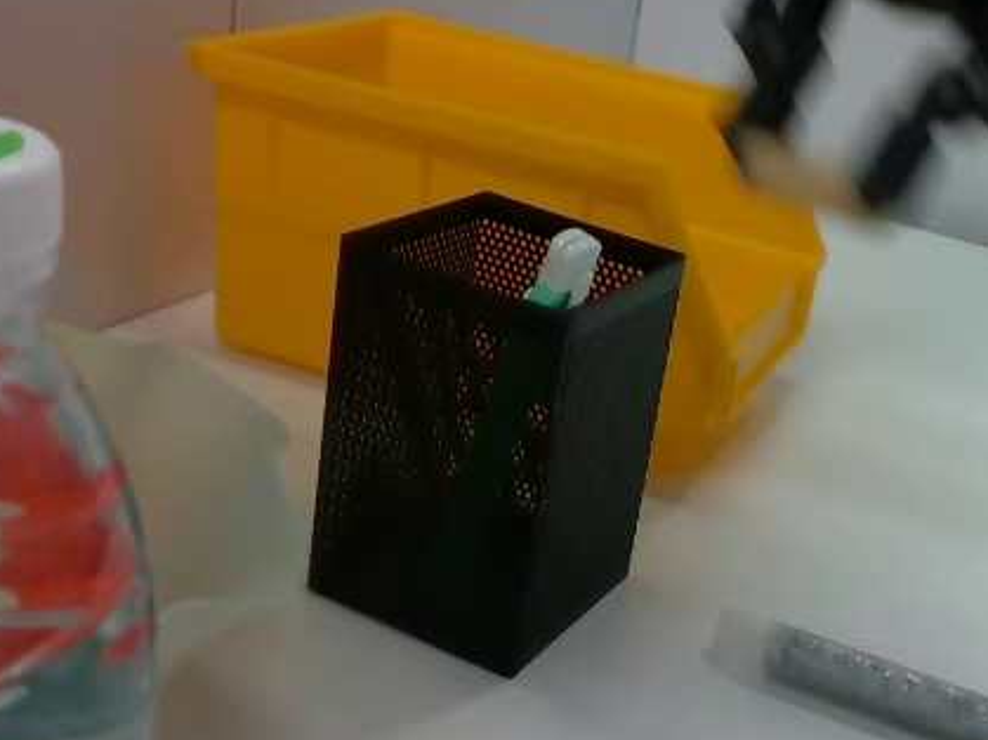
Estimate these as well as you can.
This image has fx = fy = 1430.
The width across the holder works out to 3.8 in.
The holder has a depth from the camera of 14.8 in.
